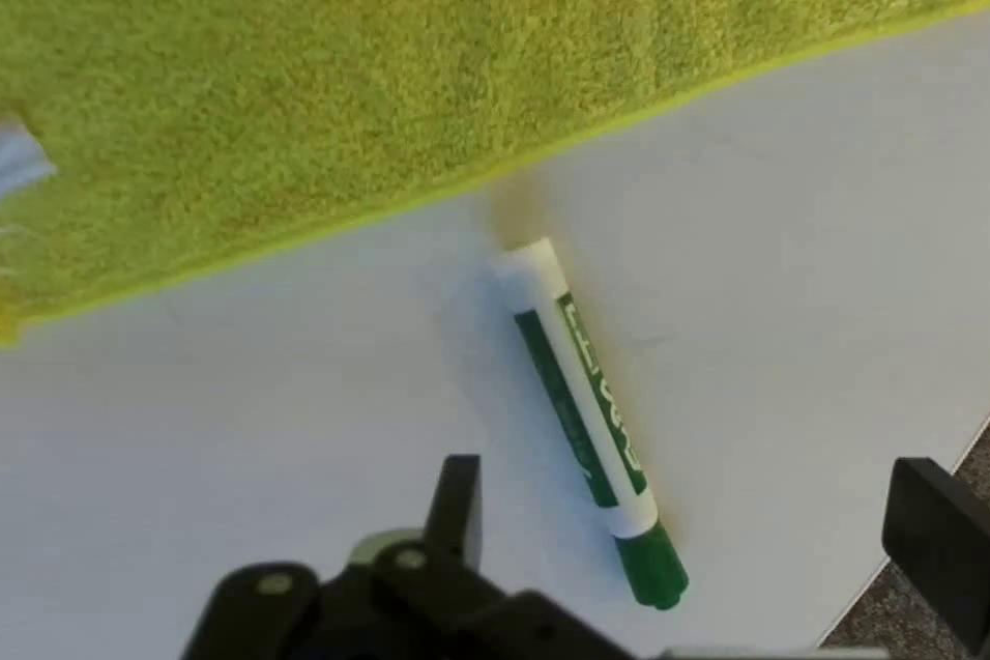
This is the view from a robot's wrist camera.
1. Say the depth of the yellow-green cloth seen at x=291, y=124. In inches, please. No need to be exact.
8 inches.
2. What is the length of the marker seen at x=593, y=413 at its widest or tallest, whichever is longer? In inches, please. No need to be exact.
5 inches.
